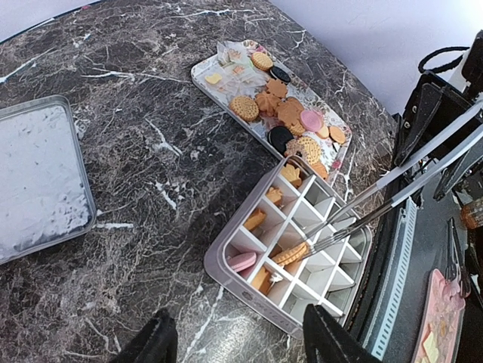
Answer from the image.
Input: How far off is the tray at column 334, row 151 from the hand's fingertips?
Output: 43.4 centimeters
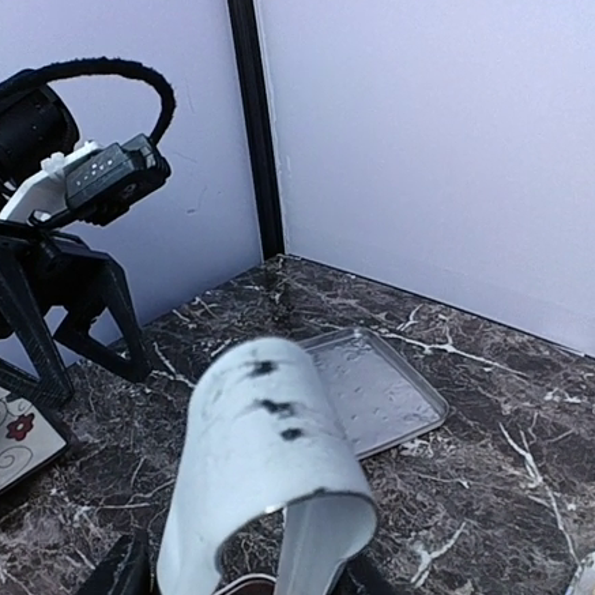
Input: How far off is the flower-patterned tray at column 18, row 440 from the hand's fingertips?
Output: 43.6 centimeters
